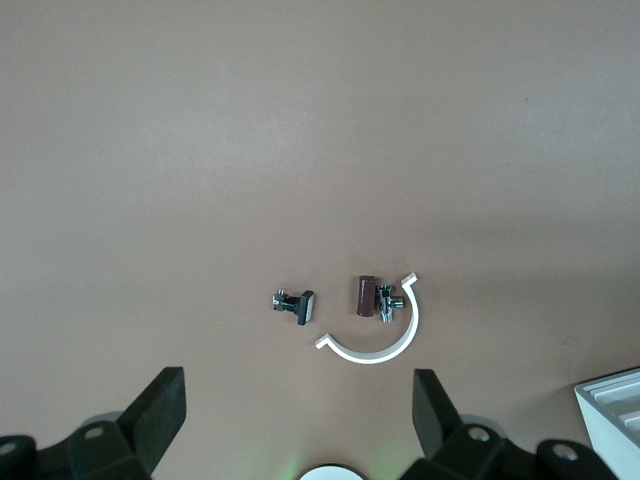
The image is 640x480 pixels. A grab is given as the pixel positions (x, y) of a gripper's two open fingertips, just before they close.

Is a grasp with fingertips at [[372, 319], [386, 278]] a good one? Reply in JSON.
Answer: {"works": true}

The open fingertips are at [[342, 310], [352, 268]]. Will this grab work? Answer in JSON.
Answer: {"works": false, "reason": "misses"}

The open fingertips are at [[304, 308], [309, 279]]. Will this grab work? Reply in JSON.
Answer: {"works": false, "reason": "finger_hits_object"}

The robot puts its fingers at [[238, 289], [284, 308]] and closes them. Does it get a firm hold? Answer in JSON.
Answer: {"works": false, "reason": "finger_hits_object"}

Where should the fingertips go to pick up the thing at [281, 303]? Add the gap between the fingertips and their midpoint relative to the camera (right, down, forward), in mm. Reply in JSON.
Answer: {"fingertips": [[268, 307], [321, 301]], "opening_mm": 90, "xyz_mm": [-47, 99, 641]}

